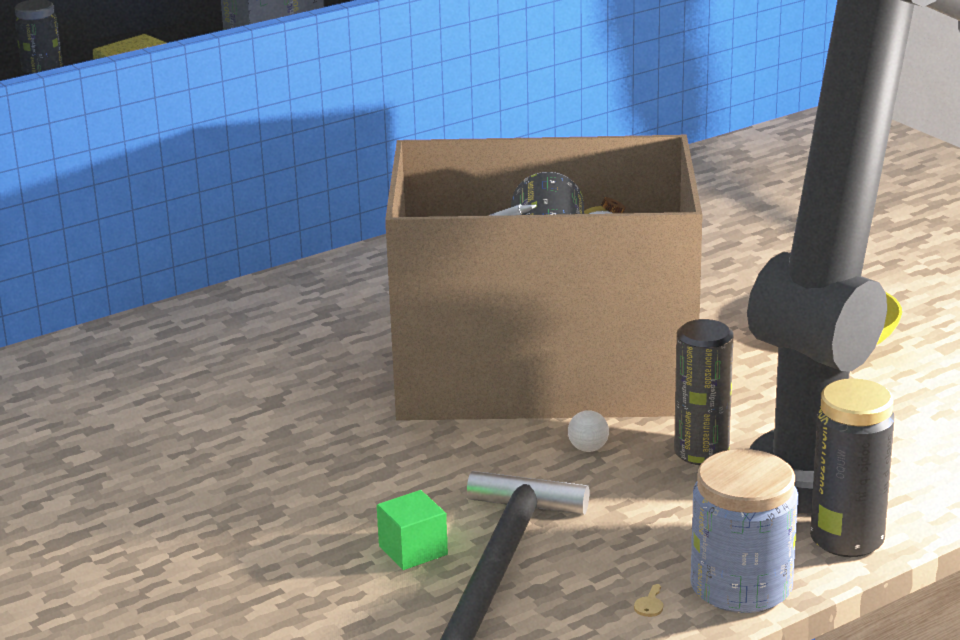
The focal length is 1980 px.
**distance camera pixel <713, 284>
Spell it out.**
two hundred twenty-three centimetres

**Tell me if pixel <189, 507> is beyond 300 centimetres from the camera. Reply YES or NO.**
NO

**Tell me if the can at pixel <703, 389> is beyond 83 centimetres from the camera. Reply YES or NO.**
YES

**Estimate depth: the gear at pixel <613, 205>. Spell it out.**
two hundred three centimetres

